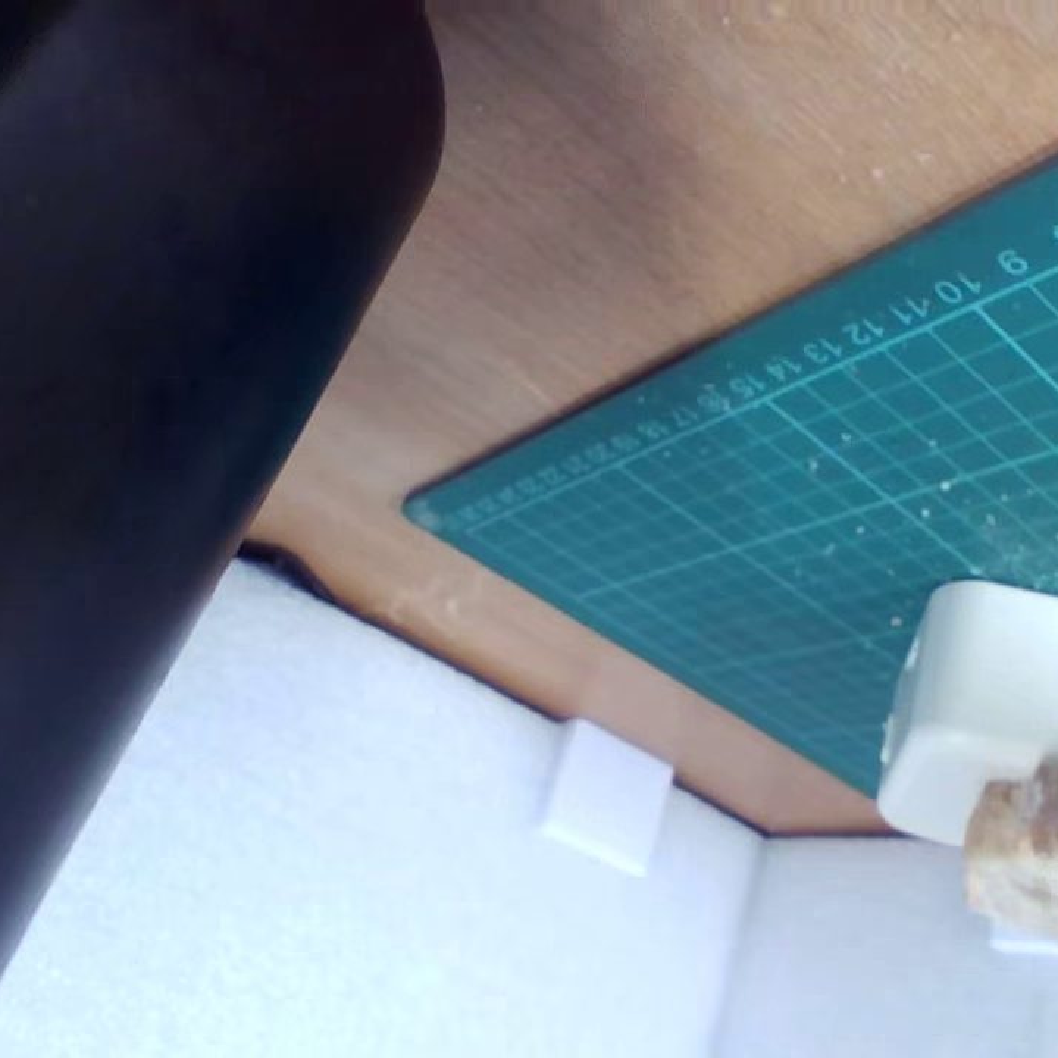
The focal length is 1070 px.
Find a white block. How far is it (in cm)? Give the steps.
Position in the image: (609, 791)
Endpoints: (586, 854), (622, 740)
Size in pixels = sqrt((622 - 586)^2 + (854 - 740)^2) = 120 px
Real size: about 6.6 cm
Depth = focal length * real size / size in pixels = 1070 * 6.6 / 120 = 58.9 cm
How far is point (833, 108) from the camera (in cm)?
23.3
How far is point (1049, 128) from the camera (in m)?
0.222
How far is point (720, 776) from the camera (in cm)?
63.6
